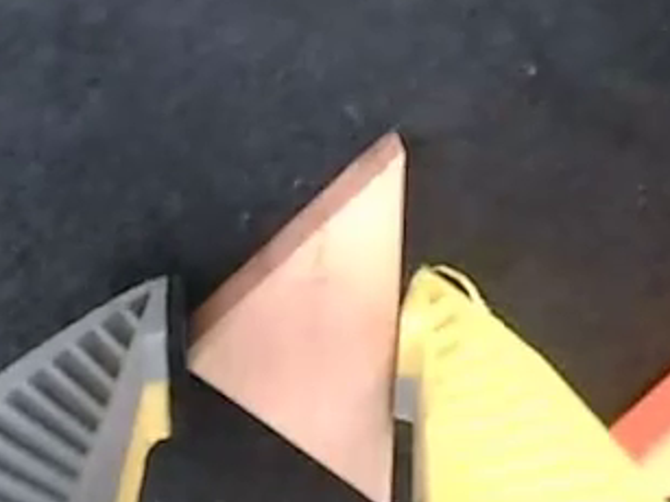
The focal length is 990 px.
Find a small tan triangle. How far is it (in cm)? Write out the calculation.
Pixel: (319, 311)
Edge pixels: (197, 311), (397, 321)
Apparent size = √((397 − 197)² + (321 − 311)²) = 200 px
Physical size ≈ 2.4 cm
Depth = focal length × physical size / apparent size = 990 × 2.4 / 200 = 11.9 cm
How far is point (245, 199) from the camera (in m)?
0.112
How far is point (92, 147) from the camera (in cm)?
10.9
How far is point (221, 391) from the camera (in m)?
0.118
